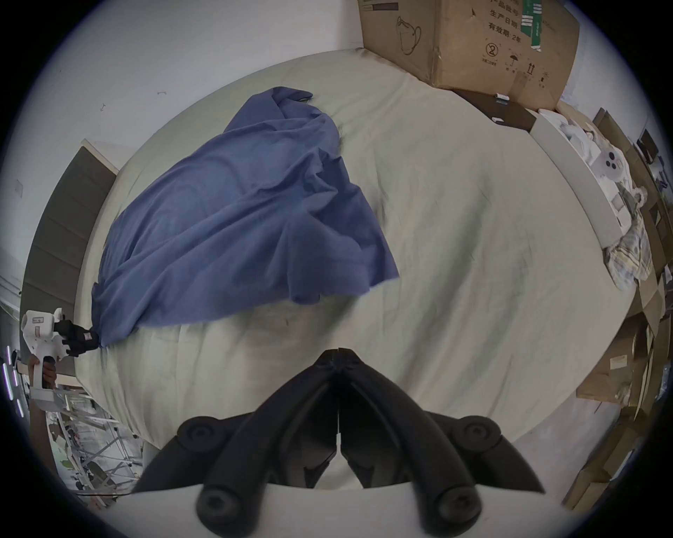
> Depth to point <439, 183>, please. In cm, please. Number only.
20
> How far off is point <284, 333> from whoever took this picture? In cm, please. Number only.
17
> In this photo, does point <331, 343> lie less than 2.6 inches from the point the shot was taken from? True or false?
False.
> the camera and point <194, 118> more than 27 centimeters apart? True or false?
True.
